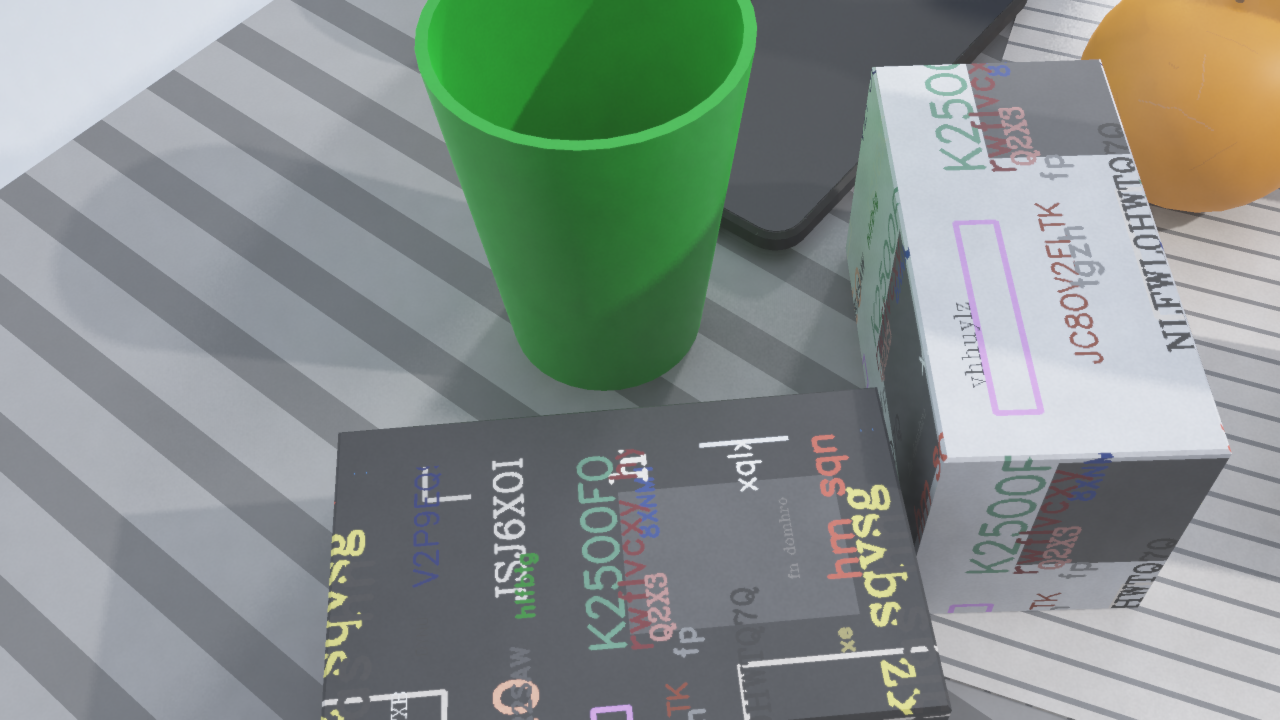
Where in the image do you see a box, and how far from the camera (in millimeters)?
(1025, 338), 300 millimeters

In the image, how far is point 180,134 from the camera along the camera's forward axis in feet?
1.49

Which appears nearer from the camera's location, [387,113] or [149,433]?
[149,433]

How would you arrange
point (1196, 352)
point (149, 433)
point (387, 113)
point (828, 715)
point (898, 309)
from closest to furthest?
point (828, 715) → point (1196, 352) → point (898, 309) → point (149, 433) → point (387, 113)

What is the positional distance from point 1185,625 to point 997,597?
0.161 ft

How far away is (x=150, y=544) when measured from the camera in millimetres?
361

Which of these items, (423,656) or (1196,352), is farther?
(1196,352)

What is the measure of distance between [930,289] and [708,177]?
2.32 inches

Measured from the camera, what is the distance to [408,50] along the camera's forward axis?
477mm

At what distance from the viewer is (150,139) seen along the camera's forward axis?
0.45 m

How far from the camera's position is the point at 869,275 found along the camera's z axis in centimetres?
37.0

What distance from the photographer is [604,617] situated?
10.91 inches

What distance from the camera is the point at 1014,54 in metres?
0.47

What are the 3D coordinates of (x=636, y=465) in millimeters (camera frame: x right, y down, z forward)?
(-1, 24, 299)

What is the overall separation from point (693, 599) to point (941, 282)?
9.5 centimetres

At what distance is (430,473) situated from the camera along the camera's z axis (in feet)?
0.98

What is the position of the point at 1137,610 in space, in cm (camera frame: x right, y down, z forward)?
(12.6, 6.4, 34.0)

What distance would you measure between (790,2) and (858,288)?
0.13 metres
